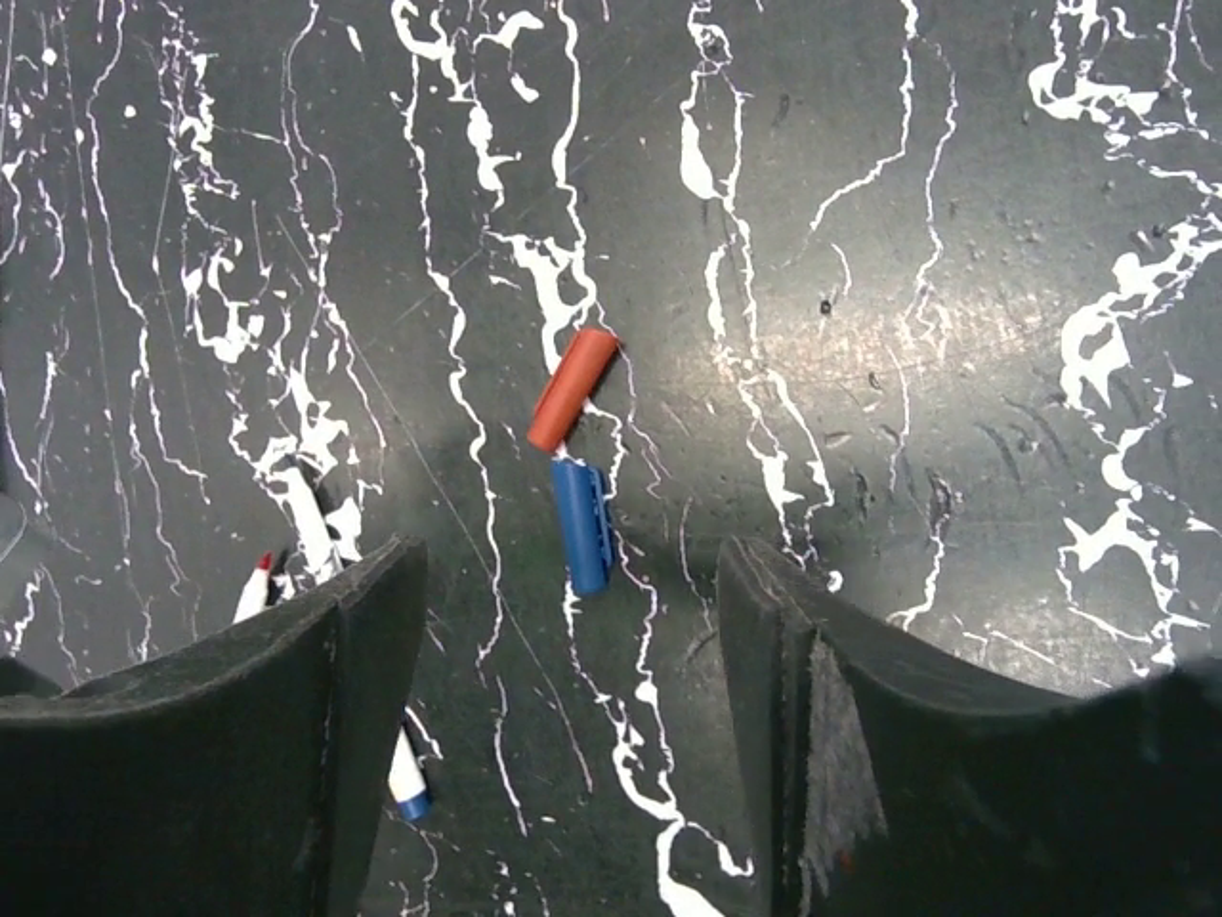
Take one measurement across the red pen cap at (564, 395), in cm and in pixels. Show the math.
True size ≈ 4.2 cm
Opposite edges: (535, 446), (602, 330)
Apparent size = √((602 − 535)² + (446 − 330)²) = 134 px
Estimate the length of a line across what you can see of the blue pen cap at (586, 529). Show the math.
True size ≈ 4.0 cm
Opposite edges: (575, 463), (597, 591)
Apparent size = √((597 − 575)² + (591 − 463)²) = 130 px
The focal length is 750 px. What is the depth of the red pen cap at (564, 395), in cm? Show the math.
Depth = focal length × true size ÷ apparent size = 750 × 4.2 ÷ 134 = 23.5 cm
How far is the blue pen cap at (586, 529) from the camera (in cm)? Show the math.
Depth = focal length × true size ÷ apparent size = 750 × 4.0 ÷ 130 = 23.1 cm
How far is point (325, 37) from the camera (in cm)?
26.4
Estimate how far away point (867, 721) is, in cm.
7.3
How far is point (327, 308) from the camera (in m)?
0.267
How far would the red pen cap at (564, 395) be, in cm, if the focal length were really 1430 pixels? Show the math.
Depth = focal length × true size ÷ apparent size = 1430 × 4.2 ÷ 134 = 44.8 cm
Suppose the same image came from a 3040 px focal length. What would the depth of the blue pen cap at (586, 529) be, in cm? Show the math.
Depth = focal length × true size ÷ apparent size = 3040 × 4.0 ÷ 130 = 93.5 cm
